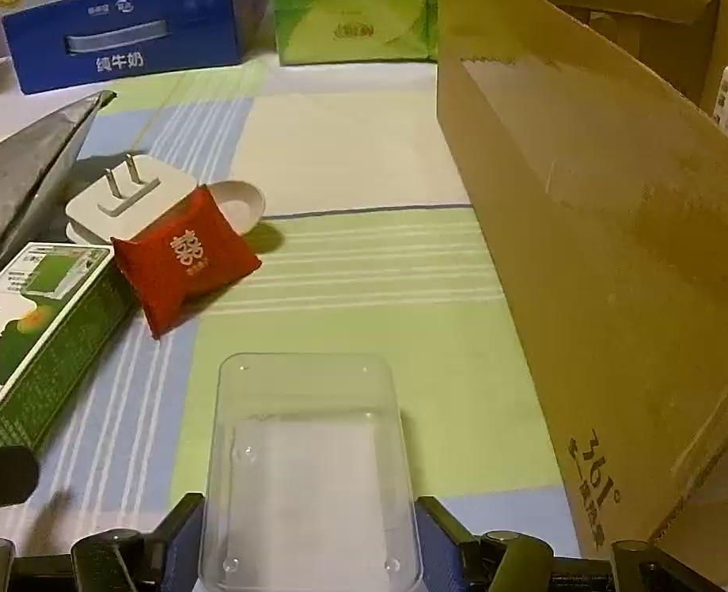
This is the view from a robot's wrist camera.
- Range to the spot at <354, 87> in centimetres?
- About 44.3 centimetres.
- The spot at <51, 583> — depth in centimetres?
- About 7.3 centimetres.
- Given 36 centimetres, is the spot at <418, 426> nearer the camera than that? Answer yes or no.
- Yes.
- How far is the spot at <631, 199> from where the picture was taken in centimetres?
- About 12.8 centimetres.
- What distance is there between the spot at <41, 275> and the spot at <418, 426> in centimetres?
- About 16.7 centimetres.
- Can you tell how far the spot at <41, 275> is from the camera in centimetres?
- About 22.5 centimetres.
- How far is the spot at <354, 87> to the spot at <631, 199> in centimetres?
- About 35.1 centimetres.
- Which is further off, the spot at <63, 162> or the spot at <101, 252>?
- The spot at <63, 162>.
